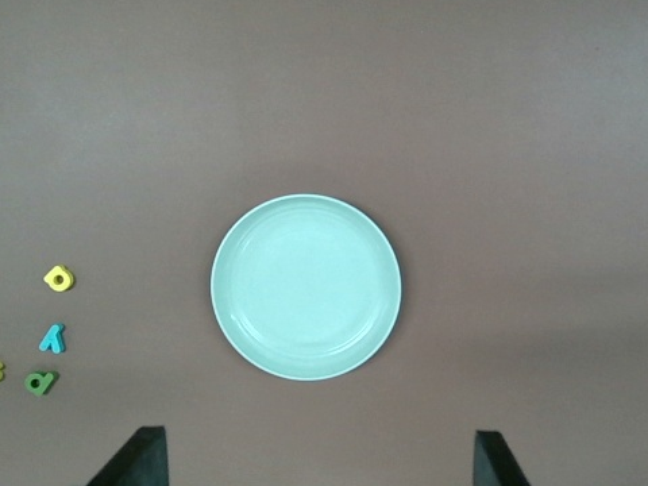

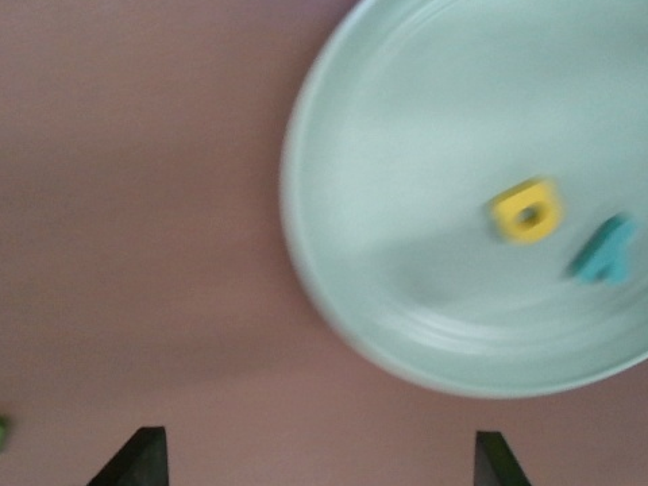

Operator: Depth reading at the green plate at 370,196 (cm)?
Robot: 22.4
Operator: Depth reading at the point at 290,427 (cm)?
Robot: 29.5
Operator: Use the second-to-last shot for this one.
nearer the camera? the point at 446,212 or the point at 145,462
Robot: point at 145,462
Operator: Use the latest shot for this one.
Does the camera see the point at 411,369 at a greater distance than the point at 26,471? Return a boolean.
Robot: false
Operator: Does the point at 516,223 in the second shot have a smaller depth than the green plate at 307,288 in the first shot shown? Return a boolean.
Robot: true
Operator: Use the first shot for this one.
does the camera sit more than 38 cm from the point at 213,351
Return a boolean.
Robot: true
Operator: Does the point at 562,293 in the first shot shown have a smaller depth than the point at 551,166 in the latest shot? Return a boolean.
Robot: false
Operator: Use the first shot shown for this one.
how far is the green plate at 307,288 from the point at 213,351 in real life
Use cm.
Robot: 12.9
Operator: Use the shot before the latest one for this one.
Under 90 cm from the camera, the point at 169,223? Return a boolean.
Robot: true
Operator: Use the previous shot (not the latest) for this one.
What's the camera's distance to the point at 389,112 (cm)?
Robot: 54.2
